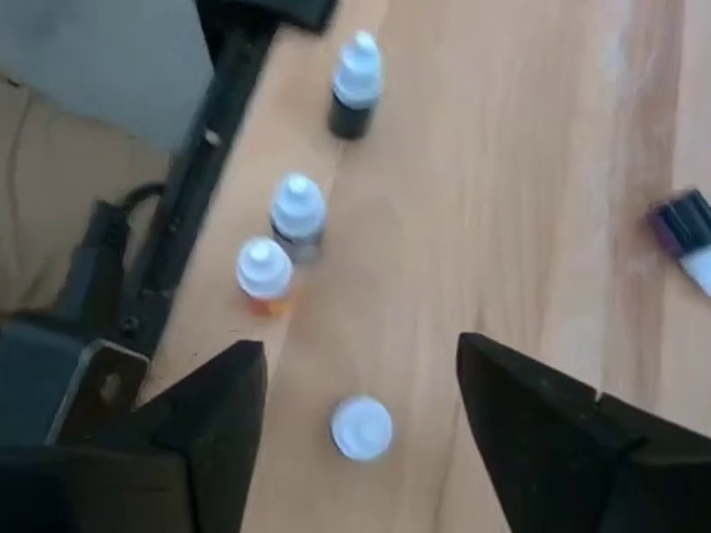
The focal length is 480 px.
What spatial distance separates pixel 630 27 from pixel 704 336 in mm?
146

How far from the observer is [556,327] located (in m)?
0.189

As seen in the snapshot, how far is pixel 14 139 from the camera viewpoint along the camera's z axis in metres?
0.421

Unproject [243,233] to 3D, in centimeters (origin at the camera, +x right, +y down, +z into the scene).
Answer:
(-4.3, -1.3, 18.4)

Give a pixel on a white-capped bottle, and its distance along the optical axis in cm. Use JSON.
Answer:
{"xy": [360, 427], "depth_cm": 13.2}

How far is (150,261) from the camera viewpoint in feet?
0.587

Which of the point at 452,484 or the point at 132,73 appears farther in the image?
the point at 132,73

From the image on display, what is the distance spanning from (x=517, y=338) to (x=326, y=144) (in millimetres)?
107

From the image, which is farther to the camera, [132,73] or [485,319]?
[132,73]

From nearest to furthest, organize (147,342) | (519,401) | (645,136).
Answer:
(519,401), (147,342), (645,136)

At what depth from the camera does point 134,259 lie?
17.8 cm

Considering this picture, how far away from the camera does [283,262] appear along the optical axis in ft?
0.471

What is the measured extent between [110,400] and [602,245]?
0.189 metres

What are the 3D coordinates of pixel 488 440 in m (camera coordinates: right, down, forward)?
(0.025, 0.034, 0.095)

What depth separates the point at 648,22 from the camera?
0.239 m

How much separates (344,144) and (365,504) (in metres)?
0.136

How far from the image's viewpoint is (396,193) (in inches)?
7.78

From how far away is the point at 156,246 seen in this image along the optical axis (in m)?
0.181
